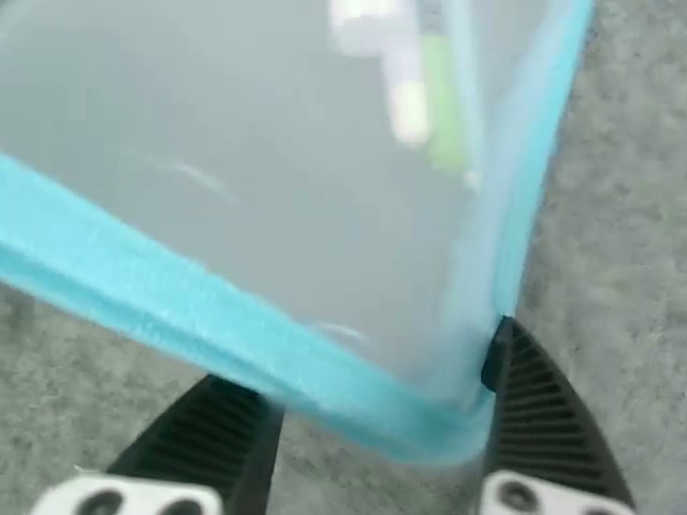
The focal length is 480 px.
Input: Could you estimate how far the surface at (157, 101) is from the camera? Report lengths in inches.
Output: Relative to the camera, the surface at (157, 101) sits at a depth of 5.6 inches.
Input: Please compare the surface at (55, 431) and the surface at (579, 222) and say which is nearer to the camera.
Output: Comparing how far the surface at (55, 431) and the surface at (579, 222) are from the camera, the nearer is the surface at (55, 431).
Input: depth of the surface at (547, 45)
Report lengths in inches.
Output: The surface at (547, 45) appears at a camera distance of 7.3 inches.
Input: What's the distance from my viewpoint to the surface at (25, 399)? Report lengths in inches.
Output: From the look of it, the surface at (25, 399) is 5.9 inches from the camera.
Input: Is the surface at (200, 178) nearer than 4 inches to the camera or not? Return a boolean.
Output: False
